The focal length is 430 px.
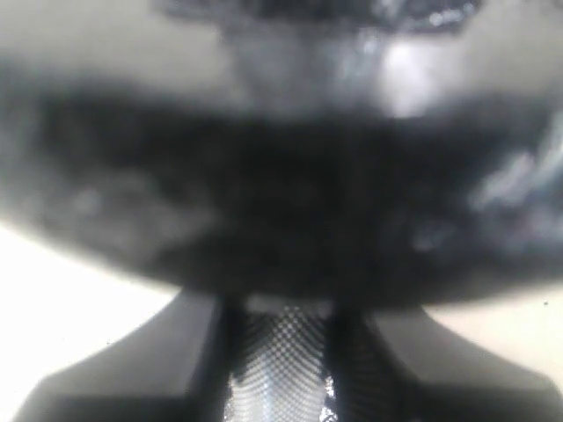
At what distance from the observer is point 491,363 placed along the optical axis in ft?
0.23

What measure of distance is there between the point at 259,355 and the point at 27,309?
0.19 meters

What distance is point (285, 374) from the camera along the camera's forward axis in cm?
10.8

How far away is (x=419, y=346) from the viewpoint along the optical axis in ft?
0.25

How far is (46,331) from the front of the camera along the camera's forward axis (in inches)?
9.26

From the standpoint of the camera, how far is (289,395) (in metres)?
0.11

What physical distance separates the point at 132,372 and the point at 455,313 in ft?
0.70

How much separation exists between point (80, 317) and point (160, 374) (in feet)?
0.65

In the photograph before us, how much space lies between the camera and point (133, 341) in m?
0.08

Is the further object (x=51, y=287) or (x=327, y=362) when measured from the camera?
(x=51, y=287)

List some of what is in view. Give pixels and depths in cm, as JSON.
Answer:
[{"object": "knurled bar", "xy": [282, 369], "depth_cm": 10.8}]

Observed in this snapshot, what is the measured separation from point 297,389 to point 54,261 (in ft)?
0.60

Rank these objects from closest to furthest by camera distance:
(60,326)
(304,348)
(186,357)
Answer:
(186,357) → (304,348) → (60,326)

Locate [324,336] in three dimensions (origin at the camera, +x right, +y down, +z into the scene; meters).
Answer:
(0.011, 0.036, 0.109)

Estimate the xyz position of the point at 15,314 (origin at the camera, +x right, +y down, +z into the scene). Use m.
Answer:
(-0.143, 0.067, 0.237)

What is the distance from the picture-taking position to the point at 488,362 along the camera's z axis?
0.229ft

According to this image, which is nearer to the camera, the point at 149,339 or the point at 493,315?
the point at 149,339

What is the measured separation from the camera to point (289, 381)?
0.356 ft
